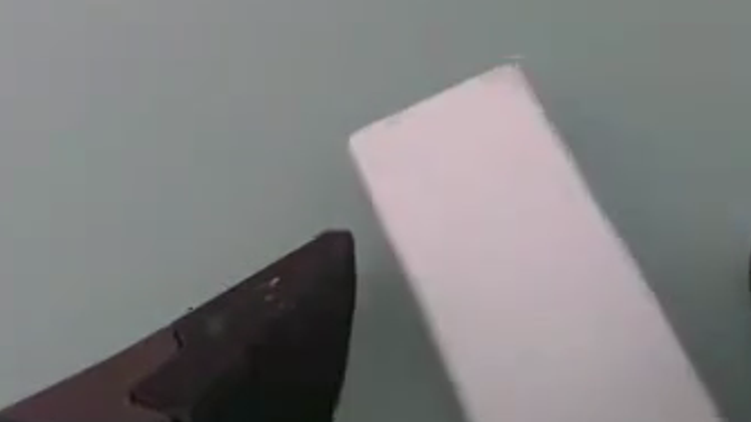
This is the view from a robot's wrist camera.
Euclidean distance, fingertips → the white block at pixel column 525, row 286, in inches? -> 0.6
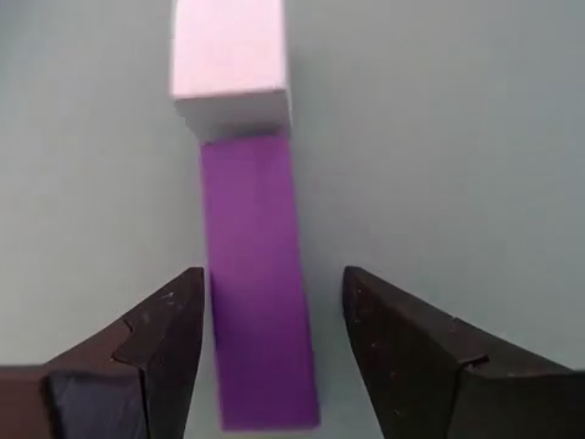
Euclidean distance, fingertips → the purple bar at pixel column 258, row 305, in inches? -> 0.5
